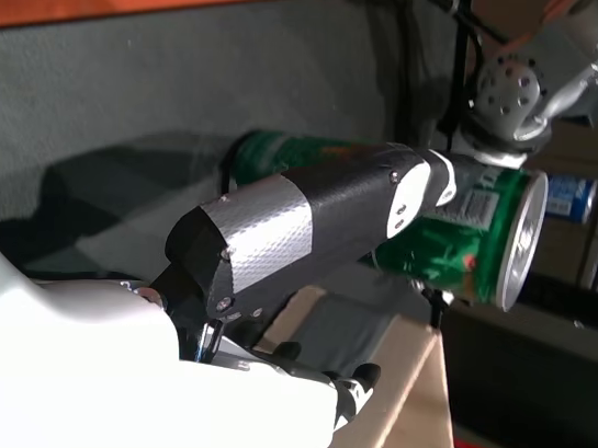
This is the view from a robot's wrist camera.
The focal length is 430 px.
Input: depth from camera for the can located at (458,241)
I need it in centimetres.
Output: 16.6 centimetres
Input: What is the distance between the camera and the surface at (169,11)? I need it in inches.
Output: 6.3 inches
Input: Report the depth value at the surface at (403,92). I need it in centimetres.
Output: 31.0 centimetres
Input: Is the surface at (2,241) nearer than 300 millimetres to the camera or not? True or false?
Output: True
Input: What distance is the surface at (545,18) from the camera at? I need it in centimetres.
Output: 22.4 centimetres
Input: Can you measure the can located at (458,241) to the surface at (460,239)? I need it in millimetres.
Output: 1 millimetre
